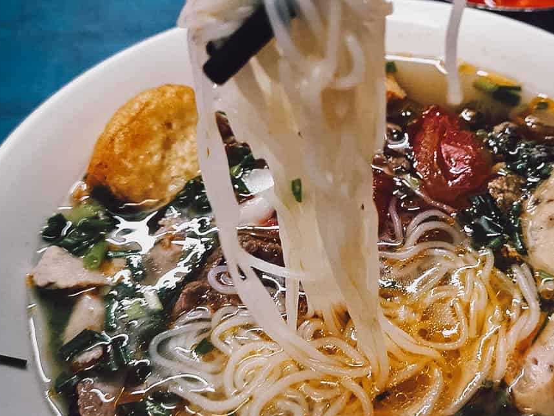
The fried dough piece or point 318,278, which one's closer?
point 318,278
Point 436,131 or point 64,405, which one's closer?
point 64,405
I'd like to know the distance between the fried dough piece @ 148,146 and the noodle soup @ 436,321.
around 3.9 inches
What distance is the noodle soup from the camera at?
around 10.7 inches
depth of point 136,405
around 9.8 inches
